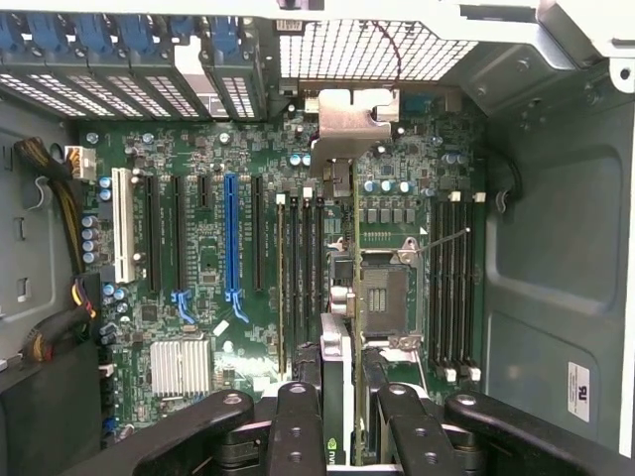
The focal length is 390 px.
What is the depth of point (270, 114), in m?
0.303
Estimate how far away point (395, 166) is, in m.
0.316
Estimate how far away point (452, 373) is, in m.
0.310
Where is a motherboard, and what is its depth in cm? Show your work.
Pixel: (214, 243)
Edge pixels: (102, 276), (483, 252)
Size in pixels = √((483 − 102)² + (276 − 252)²) = 382 px
True size ≈ 30.8 cm
Depth = focal length × true size / size in pixels = 390 × 30.8 / 382 = 31.4 cm
